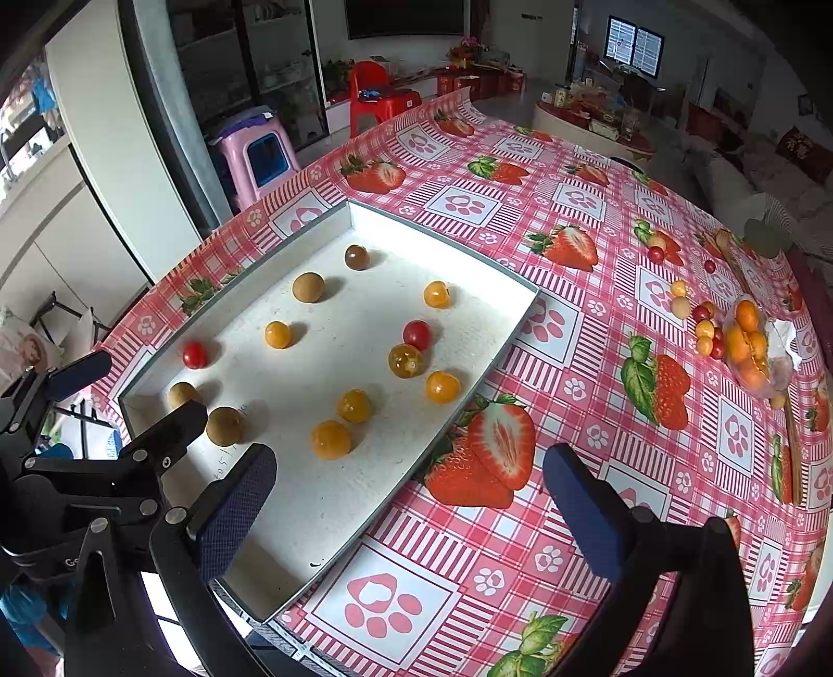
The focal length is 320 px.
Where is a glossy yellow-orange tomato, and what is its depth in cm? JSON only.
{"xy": [441, 386], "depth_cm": 20.3}
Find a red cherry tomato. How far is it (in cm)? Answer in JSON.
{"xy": [417, 332], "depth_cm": 22.5}
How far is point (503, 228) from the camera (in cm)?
31.8
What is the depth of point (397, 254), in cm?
29.2
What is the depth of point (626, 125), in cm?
107.5
